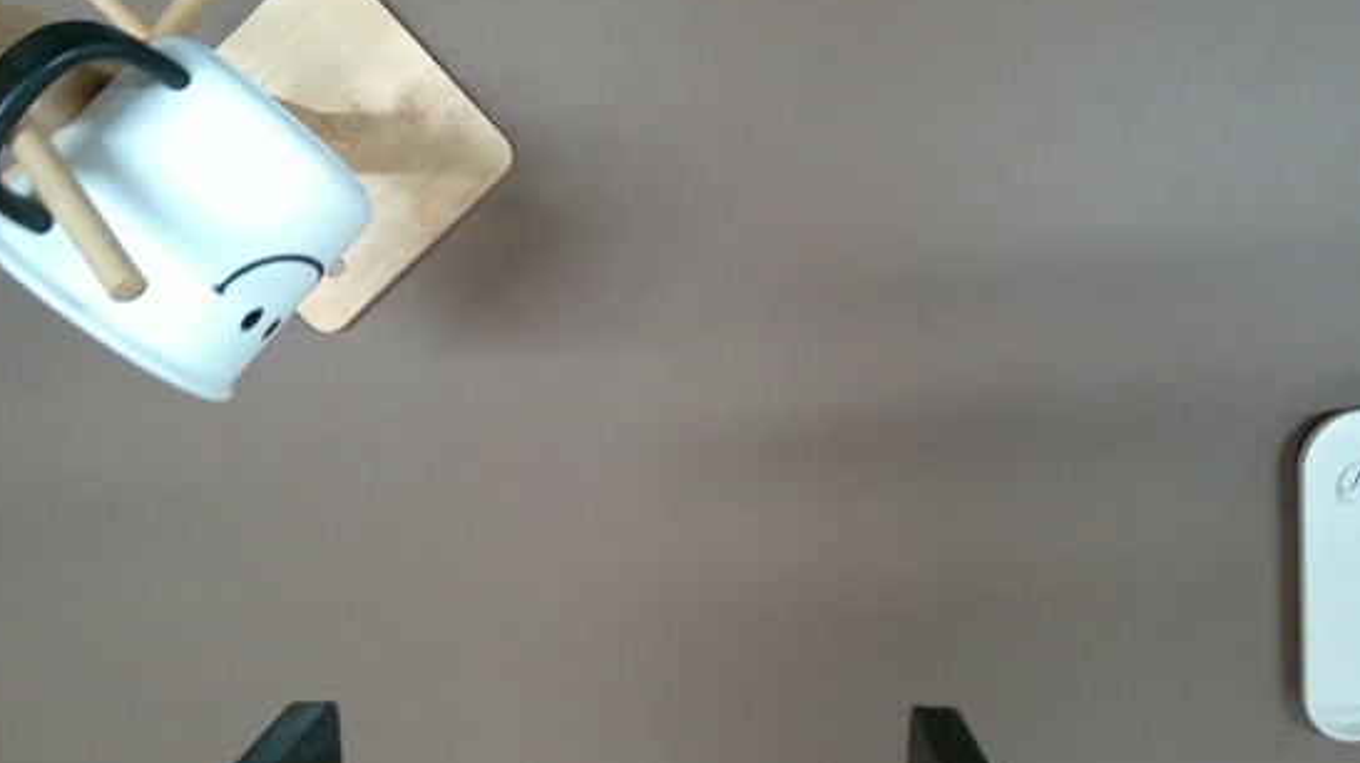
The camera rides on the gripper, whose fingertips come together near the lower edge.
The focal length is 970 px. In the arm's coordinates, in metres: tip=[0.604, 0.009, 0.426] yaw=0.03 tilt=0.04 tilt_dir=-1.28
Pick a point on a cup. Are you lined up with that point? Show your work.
Cup: at (234, 210)
Where the gripper would land: (663, 405)
Gap right in the image ≈ -0.124 m
Gap up in the image ≈ 0.104 m
Image right, in the arm's axes = (cos(yaw), sin(yaw)) = (cos(0.03), sin(0.03)) = (1.000, 0.030)
Image up, in the arm's axes = (-sin(yaw), cos(yaw)) = (-0.030, 1.000)
Move = gap right × image right + gap up × image up = -0.124 × (1.000, 0.030) + 0.104 × (-0.030, 1.000) = (-0.127, 0.100) m
Target = tip + move = (0.604, 0.009) + (-0.127, 0.100) = (0.477, 0.109) m
Distance to move = √((-0.127)² + 0.100²) = 0.162 m
Lined up (within 0.02 m)? 0.162 ≥ 0.02, so no
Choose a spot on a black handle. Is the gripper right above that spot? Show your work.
Black handle: at (41, 58)
Where the gripper would land: (663, 405)
Gap right in the image ≈ -0.159 m
Gap up in the image ≈ 0.143 m
Image right, in the arm's axes = (cos(yaw), sin(yaw)) = (cos(0.03), sin(0.03)) = (1.000, 0.030)
Image up, in the arm's axes = (-sin(yaw), cos(yaw)) = (-0.030, 1.000)
Move = gap right × image right + gap up × image up = -0.159 × (1.000, 0.030) + 0.143 × (-0.030, 1.000) = (-0.163, 0.138) m
Target = tip + move = (0.604, 0.009) + (-0.163, 0.138) = (0.441, 0.147) m
Distance to move = √((-0.163)² + 0.138²) = 0.214 m
Lined up (within 0.02 m)? 0.214 ≥ 0.02, so no
